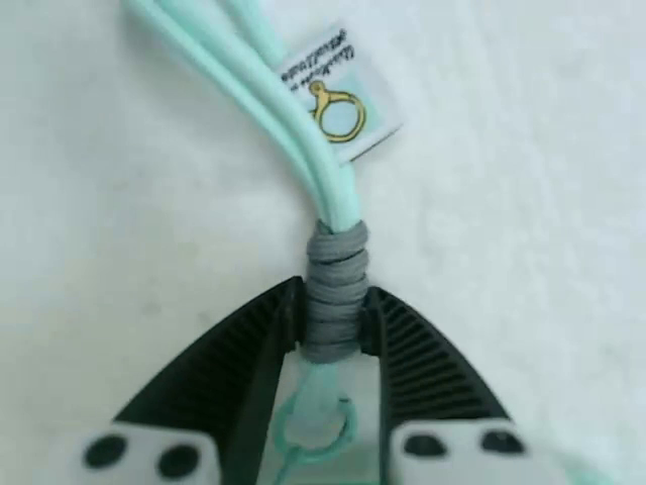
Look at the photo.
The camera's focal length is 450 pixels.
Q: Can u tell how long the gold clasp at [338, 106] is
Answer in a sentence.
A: In the real world, the longest dimension of the gold clasp at [338, 106] is about 1.8 centimetres.
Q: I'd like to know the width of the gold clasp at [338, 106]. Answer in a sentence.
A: To grasp the gold clasp at [338, 106], the gripper must open about 1.3 centimetres.
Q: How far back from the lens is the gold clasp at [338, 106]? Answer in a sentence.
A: The gold clasp at [338, 106] has a depth from the camera of 12.8 centimetres.
